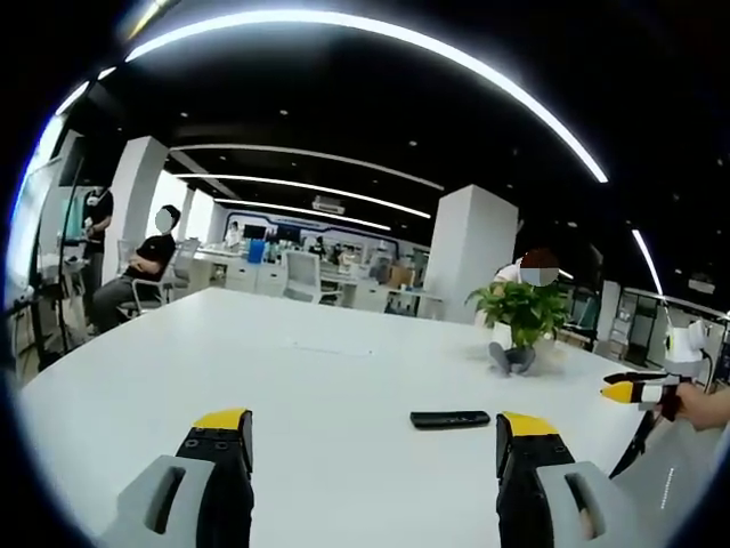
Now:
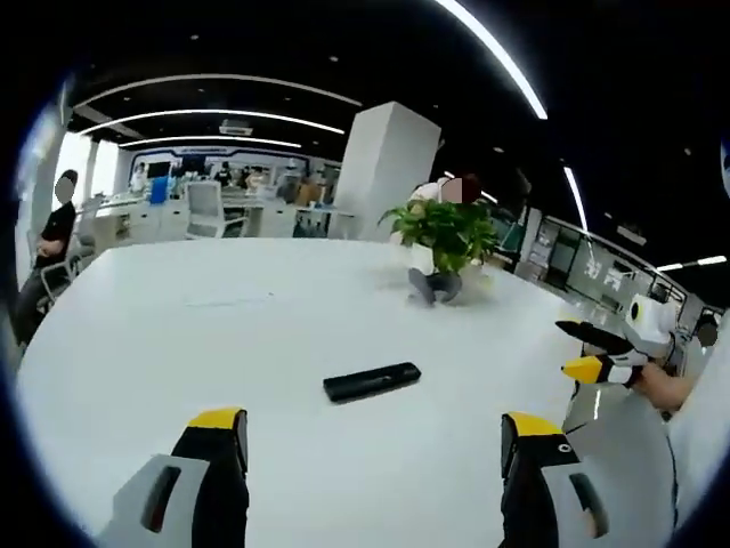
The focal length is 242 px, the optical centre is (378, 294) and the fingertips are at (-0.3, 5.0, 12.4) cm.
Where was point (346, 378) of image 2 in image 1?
[429, 414]
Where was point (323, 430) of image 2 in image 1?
[406, 451]
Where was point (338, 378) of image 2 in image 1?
[422, 413]
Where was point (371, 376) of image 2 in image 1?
[449, 415]
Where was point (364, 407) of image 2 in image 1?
[443, 437]
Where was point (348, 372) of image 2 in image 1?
[431, 411]
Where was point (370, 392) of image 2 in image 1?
[448, 426]
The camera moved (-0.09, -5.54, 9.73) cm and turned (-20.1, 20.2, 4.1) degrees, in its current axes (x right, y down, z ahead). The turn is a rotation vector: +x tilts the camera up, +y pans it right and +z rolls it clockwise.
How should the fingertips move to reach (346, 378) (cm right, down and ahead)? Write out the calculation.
Same point in image 1: (429, 414)
Lens distortion: too large to triangulate
Depth by eye ≈ 31.5 cm
Right of the camera ≈ -4.5 cm
Down from the camera ≈ 11.5 cm
From the fingertips = (right, down, depth) - fingertips = (-4.5, 11.5, 31.5) - (-0.3, 5.0, 12.4) = (-4.2, 6.5, 19.1) cm
Would closing now pinch that exact spot? no
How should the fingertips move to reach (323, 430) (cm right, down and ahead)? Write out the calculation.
Same point in image 1: (406, 451)
Lens distortion: large, but it has little effect on this depth
With the camera's turn undone = (406, 451) rotated by (20.1, -20.2, -4.1) degrees = (328, 351)
Shift in y = 351 - 430 = -79 px
Pixels from centre = 351 - 294 = 57 px
Depth = (focal length × move down - pixels from centre × move ahead) / shift = (242 × (-5.54) - 57 × 9.73) / (-79) = (-1340.68 - 554.61) / (-79) = -1895.29 / (-79) = 24.0 cm
Right of the camera ≈ -6.4 cm
Down from the camera ≈ 15.6 cm
From the fingertips = (right, down, depth) - fingertips = (-6.4, 15.6, 24.0) - (-0.3, 5.0, 12.4) = (-6.1, 10.6, 11.6) cm
Would closing now pinch that exact spot? no
